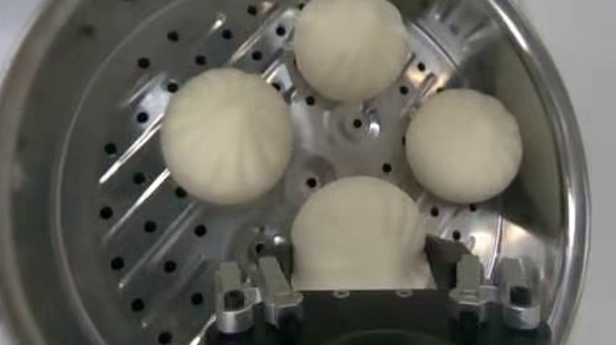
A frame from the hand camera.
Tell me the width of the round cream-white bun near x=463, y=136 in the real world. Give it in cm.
7.1 centimetres wide.

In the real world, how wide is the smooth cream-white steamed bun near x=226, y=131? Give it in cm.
Around 6.7 centimetres across.

